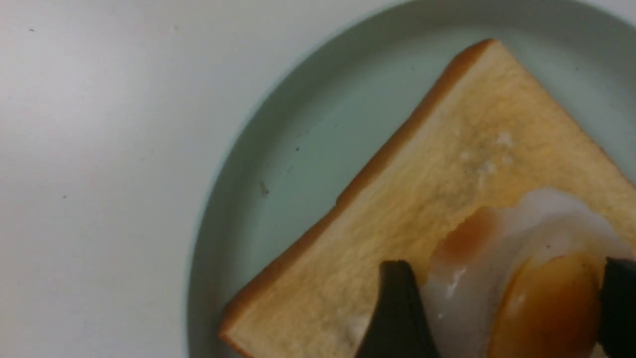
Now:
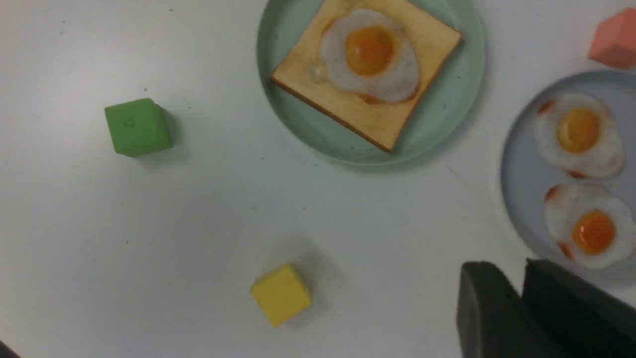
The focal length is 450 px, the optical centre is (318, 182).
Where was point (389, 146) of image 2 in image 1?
out of view
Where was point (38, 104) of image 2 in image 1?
out of view
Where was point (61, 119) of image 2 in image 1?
out of view
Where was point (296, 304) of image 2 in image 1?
out of view
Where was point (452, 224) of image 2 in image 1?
out of view
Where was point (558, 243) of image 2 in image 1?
out of view
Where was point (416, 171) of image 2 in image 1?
out of view
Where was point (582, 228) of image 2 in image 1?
out of view
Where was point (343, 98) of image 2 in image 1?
out of view
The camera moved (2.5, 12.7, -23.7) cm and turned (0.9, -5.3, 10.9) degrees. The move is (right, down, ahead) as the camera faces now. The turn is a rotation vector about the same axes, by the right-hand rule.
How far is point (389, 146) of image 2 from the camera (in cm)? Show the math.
In image 1: out of view, so can't triangulate
Estimated depth ≈ 38.4 cm
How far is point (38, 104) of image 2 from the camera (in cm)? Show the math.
In image 1: out of view, so can't triangulate
Estimated depth ≈ 38.5 cm
